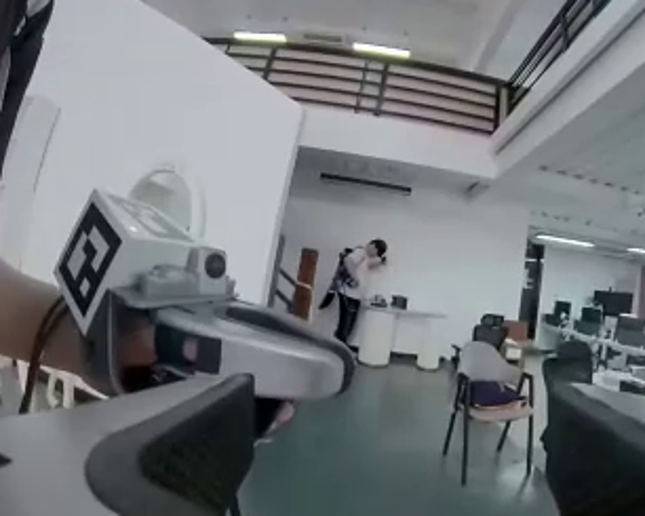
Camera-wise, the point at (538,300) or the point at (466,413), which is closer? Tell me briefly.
The point at (466,413), by the look of it.
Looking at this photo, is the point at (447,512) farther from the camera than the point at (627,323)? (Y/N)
N
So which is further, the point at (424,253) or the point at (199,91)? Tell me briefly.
That would be the point at (424,253).
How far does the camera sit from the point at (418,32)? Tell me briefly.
I'd say 5.70 m.
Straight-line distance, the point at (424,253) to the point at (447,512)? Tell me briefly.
That's roughly 3.46 m.
